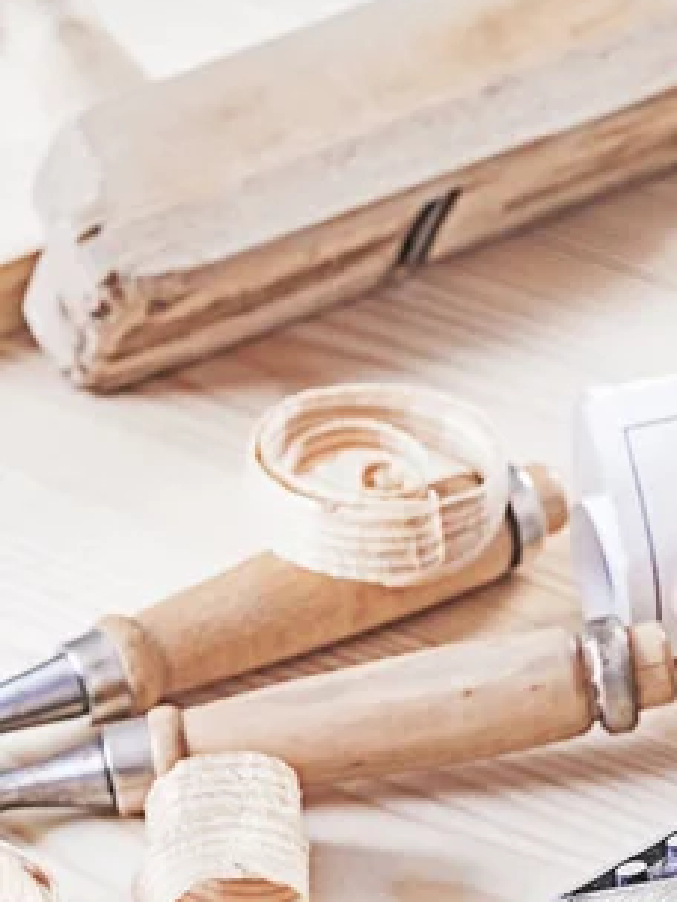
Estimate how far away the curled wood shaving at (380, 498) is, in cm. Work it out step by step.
Opposite edges: (252, 472), (508, 472)
True size ≈ 5.7 cm
Size in pixels = 508 − 252 = 256 px
Focal length ≈ 4230 px
Distance = focal length × true size / size in pixels = 4230 × 5.7 / 256 = 94.2 cm
